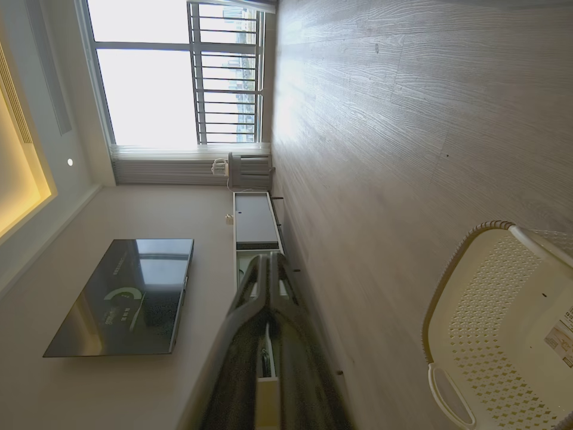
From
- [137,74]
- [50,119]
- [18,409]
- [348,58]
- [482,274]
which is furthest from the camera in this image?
[137,74]

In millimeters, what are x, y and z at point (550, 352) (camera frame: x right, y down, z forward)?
(407, 213, 466)

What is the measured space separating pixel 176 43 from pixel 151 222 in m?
2.30

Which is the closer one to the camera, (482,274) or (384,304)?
(482,274)

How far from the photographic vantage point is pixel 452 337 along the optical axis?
0.51 metres

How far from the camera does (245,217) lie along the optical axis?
2400 mm

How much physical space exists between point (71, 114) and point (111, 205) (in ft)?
4.31

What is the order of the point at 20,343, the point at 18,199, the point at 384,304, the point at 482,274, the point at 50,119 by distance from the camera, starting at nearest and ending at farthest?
the point at 482,274 < the point at 384,304 < the point at 20,343 < the point at 18,199 < the point at 50,119

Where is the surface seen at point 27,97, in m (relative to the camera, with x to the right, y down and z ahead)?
(-2.611, -1.191, 2.717)

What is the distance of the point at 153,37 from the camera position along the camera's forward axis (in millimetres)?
3524

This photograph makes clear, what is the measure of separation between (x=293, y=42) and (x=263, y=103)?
1352 millimetres

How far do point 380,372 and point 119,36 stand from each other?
4.43 meters

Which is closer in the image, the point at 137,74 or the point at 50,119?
the point at 50,119

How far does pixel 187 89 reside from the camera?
375.6 cm

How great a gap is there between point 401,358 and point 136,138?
4163mm

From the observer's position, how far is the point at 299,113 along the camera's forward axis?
2.19m

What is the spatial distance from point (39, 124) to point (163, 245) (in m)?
1.98

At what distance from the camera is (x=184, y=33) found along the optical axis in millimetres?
3521

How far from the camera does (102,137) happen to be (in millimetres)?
3602

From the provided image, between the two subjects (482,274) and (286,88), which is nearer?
(482,274)

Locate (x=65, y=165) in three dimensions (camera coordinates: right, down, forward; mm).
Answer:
(-2624, -586, 3290)

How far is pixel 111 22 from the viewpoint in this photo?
11.208 ft

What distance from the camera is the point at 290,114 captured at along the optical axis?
250.4 centimetres
